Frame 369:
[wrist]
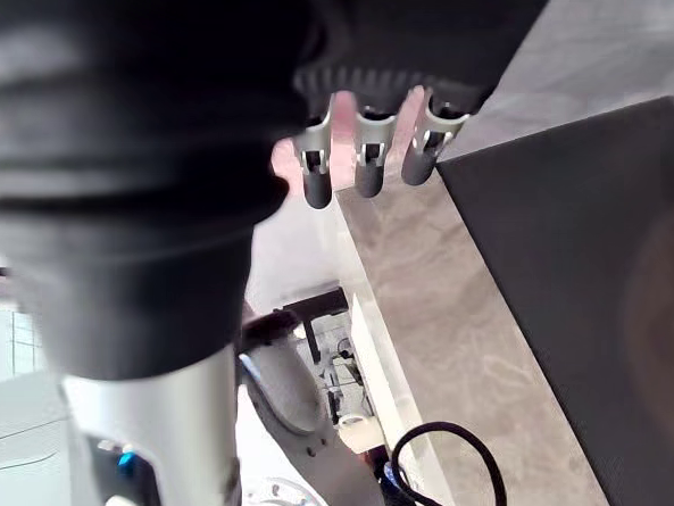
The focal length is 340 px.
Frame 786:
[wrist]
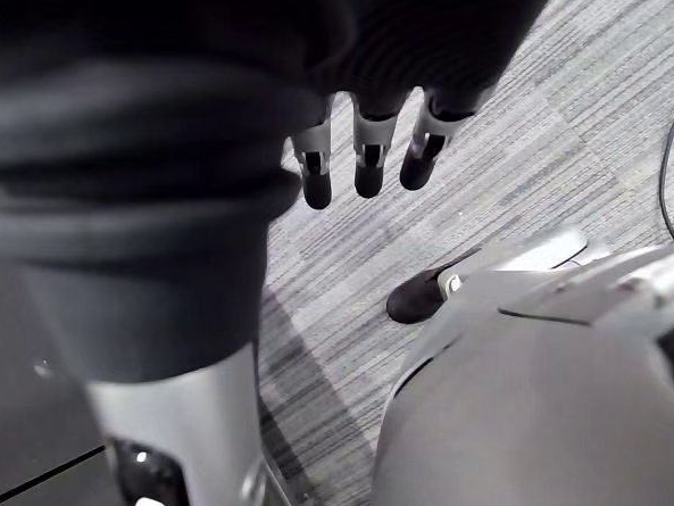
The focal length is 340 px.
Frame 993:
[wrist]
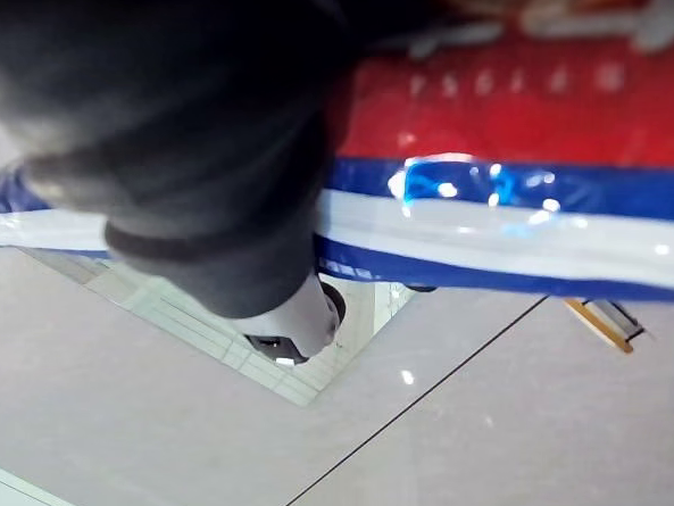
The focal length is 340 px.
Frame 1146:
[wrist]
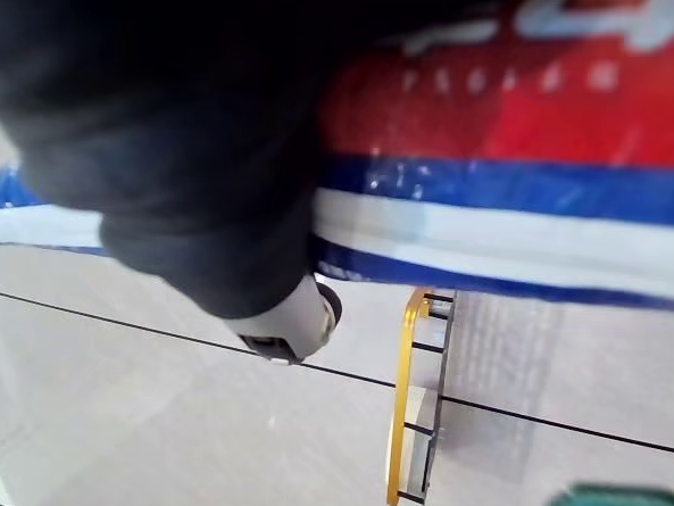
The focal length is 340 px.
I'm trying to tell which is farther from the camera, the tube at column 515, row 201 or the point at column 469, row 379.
Looking at the tube at column 515, row 201 and the point at column 469, row 379, the one further back is the point at column 469, row 379.
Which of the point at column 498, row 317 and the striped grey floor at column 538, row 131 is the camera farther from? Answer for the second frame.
From the camera's viewpoint, the farther of the point at column 498, row 317 and the striped grey floor at column 538, row 131 is the striped grey floor at column 538, row 131.
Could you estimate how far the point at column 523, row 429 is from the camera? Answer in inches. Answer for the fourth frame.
The distance between the lens and the point at column 523, row 429 is 16.3 inches.
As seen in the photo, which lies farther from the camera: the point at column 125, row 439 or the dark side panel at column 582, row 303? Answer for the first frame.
Measured from the camera, the farther of the point at column 125, row 439 and the dark side panel at column 582, row 303 is the dark side panel at column 582, row 303.
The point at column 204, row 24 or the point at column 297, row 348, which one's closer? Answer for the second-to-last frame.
Comparing the point at column 297, row 348 and the point at column 204, row 24, the smaller distance from the camera belongs to the point at column 204, row 24.
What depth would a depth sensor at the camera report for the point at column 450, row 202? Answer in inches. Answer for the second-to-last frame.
Measured from the camera, the point at column 450, row 202 is 3.1 inches away.
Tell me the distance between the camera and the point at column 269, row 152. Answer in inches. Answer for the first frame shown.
The camera sees the point at column 269, row 152 at a depth of 2.5 inches.
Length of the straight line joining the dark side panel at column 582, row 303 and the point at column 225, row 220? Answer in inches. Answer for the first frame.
The Euclidean distance from the dark side panel at column 582, row 303 to the point at column 225, row 220 measures 26.0 inches.
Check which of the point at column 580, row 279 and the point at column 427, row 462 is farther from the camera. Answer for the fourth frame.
Depth comparison of the point at column 580, row 279 and the point at column 427, row 462: the farther is the point at column 427, row 462.
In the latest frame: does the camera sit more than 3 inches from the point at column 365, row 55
no
